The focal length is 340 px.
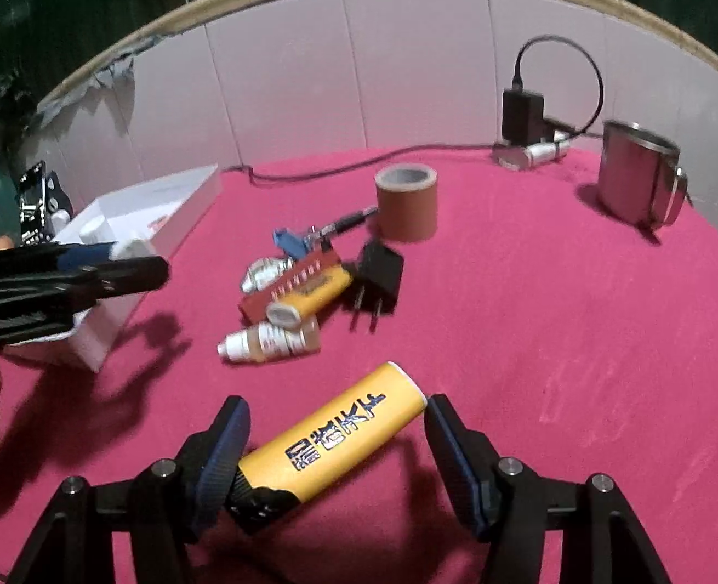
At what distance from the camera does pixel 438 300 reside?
21.4 cm

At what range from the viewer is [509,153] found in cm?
35.7

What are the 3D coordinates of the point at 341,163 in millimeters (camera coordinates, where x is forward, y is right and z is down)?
(425, -22, -170)

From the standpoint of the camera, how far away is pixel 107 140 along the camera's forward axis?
0.434 metres

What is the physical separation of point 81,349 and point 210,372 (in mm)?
110

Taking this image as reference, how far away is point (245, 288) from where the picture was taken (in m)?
0.225

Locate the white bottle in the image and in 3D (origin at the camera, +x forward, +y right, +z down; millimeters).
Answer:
(265, 343), at (182, -52, 28)

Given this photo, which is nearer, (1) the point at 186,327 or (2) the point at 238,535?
(2) the point at 238,535

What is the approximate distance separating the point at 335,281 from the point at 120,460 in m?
0.174

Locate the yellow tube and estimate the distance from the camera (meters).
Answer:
[334, 436], 0.101 meters

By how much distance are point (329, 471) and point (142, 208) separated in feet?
1.628

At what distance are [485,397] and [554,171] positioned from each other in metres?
0.335

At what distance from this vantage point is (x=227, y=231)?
1.072 feet

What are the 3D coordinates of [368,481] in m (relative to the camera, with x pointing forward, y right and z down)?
(0.132, 0.005, 0.083)

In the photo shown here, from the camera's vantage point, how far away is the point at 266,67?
0.383 m

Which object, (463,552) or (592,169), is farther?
(592,169)

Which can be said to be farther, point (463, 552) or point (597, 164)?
point (597, 164)

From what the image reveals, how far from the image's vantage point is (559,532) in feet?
0.323

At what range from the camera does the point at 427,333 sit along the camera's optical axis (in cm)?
19.5
